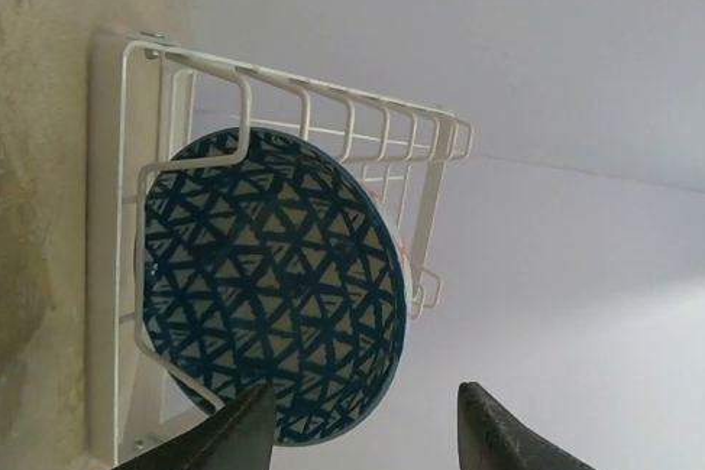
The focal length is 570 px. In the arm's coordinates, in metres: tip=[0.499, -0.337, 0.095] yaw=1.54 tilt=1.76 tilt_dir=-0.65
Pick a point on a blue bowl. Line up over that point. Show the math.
Blue bowl: at (223, 302)
Spot straight below the gripper: (11, 400)
Error right in the image ≈ -0.081 m, ignoring height (the point only appears right of the landing spot because of the viewpoint)
Error up in the image ≈ -0.031 m, ignoring height (the point only appears above the landing spot because of the viewpoint)
Image right, in the arm's axes = (cos(yaw), sin(yaw)) = (cos(1.54), sin(1.54)) = (0.031, 1.000)
Image up, in the arm's axes = (-sin(yaw), cos(yaw)) = (-1.000, 0.031)
Move = error right × image right + error up × image up = -0.081 × (0.031, 1.000) + (-0.031) × (-1.000, 0.031) = (0.028, -0.082) m
New position = tip + move = (0.499, -0.337) + (0.028, -0.082) = (0.527, -0.419) m
Length of the move = √(0.028² + (-0.082)²) = 0.087 m
Lined up already (within 0.02 m)? 0.087 ≥ 0.02, so no
